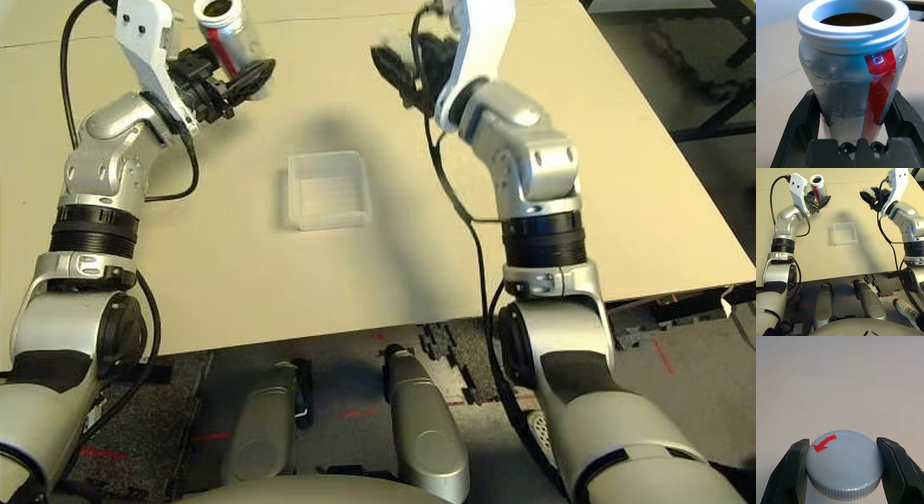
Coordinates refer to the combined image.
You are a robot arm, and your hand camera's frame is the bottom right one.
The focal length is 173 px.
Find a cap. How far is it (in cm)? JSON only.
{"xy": [844, 464], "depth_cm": 10.7}
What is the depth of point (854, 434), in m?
0.13
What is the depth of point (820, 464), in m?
0.11
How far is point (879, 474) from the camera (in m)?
0.10
